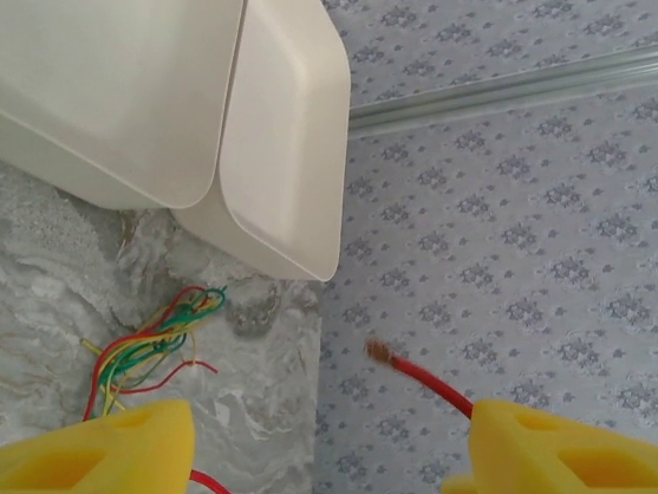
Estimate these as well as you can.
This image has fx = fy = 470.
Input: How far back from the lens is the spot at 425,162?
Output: 81 cm
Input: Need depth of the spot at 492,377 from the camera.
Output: 66 cm
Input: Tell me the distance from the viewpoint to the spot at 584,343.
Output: 63 cm
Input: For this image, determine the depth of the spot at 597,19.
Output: 63 cm
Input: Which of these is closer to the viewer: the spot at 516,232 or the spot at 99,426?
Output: the spot at 99,426
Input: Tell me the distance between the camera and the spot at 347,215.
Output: 84 cm
